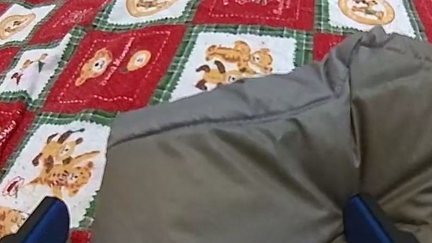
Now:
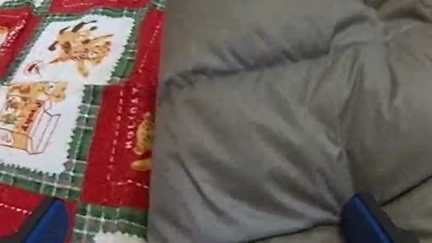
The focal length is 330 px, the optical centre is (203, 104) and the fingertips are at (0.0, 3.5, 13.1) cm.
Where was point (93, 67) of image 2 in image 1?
[69, 198]
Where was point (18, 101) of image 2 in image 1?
out of view
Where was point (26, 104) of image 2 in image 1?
out of view
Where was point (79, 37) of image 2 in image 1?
[63, 152]
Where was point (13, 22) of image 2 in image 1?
[5, 121]
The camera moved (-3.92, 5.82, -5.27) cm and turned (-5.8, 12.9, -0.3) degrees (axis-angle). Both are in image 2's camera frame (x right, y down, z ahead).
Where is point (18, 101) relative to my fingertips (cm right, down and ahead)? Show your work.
In image 1: out of view, so can't triangulate
Depth by eye ≈ 18.2 cm
Right of the camera ≈ -11.4 cm
Down from the camera ≈ -0.2 cm
From the fingertips = (right, down, depth) − fingertips = (-11.4, -0.2, 18.2) − (0.0, 3.5, 13.1) = (-11.4, -3.7, 5.1) cm
If I closed now, would that point be between the fingertips? no
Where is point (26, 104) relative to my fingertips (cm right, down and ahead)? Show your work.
In image 1: out of view, so can't triangulate
Depth by eye ≈ 18.1 cm
Right of the camera ≈ -10.8 cm
Down from the camera ≈ 0.0 cm
From the fingertips = (right, down, depth) − fingertips = (-10.8, 0.0, 18.1) − (0.0, 3.5, 13.1) = (-10.8, -3.5, 5.0) cm
If I closed now, would that point be between the fingertips? no
